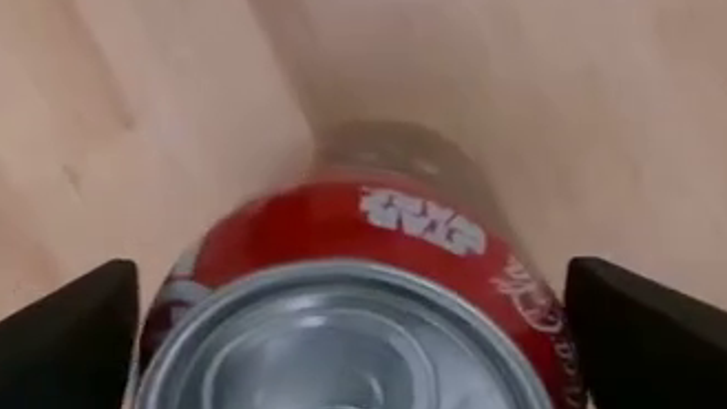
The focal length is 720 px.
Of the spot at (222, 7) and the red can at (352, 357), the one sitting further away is the spot at (222, 7).
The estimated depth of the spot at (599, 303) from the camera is 10.1 cm.
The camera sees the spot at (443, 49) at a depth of 19.6 cm.
